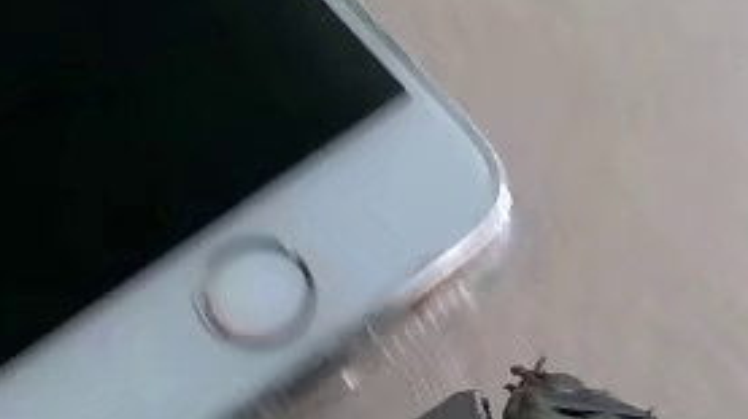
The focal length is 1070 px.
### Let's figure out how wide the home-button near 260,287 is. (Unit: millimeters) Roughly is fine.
10 mm

